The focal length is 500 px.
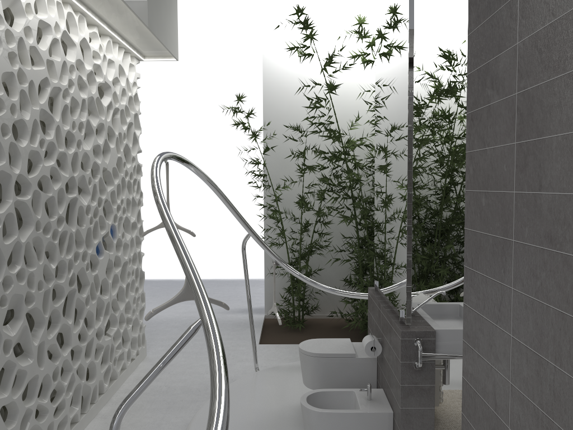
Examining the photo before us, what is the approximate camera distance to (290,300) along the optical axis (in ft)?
22.8

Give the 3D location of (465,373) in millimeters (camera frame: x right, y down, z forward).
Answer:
(632, 557, 1750)

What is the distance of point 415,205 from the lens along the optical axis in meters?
5.87

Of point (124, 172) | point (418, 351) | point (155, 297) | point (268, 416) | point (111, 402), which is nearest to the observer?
point (418, 351)

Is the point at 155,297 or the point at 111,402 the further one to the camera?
the point at 155,297

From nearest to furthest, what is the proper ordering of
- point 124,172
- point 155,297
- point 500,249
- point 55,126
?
point 500,249 → point 55,126 → point 124,172 → point 155,297

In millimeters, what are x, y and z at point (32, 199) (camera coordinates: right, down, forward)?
(-1580, -99, 3089)

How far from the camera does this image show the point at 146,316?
7.57ft

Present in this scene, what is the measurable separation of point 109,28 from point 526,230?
154 inches

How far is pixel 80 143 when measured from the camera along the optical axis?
12.2 ft

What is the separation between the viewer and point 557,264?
3.76 feet

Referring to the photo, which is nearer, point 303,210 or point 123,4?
point 123,4

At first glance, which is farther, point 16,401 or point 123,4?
point 123,4

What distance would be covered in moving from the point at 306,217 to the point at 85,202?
359 cm

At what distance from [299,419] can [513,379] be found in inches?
97.0

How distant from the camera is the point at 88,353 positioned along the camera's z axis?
153 inches

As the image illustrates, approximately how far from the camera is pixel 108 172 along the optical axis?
4281 mm

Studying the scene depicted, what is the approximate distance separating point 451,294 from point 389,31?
4073 millimetres

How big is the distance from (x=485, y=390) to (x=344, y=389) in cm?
188

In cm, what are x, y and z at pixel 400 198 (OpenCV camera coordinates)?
(68, -10, 296)

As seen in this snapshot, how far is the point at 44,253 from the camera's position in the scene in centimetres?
314

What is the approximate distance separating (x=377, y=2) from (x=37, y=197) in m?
5.33

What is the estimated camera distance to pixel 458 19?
6.71 metres
